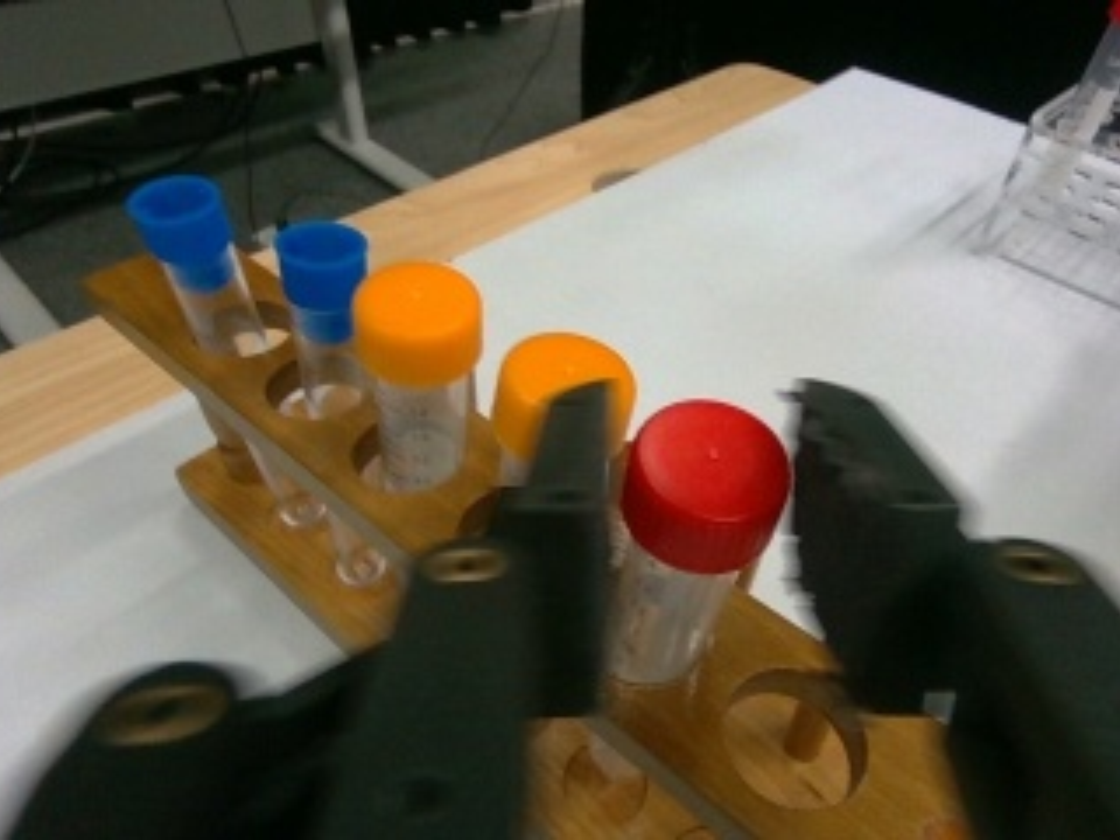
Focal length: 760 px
For a person standing where the camera is and facing the same way, which hand, right or left, is farther from the blue cap at (320, 246)?
Right.
To reach the blue cap at (320, 246) from the image centre, should the gripper move towards or away from the image's right edge?
Away from.
